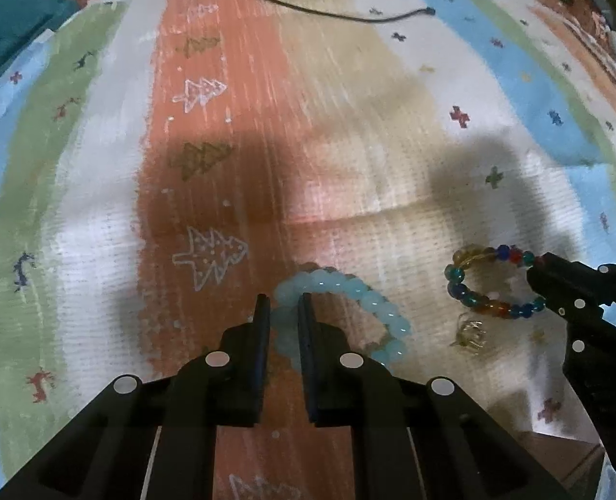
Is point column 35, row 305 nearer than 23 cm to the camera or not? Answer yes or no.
yes

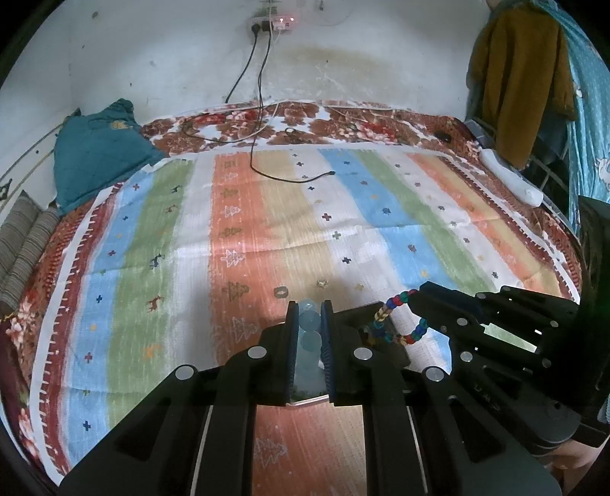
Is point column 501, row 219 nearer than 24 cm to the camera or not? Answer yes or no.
no

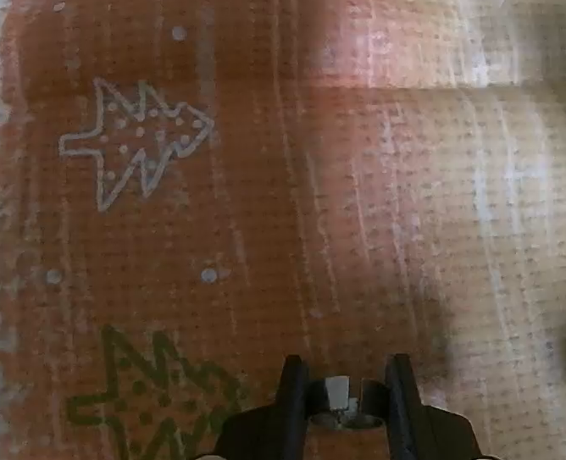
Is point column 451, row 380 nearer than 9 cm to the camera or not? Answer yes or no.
no

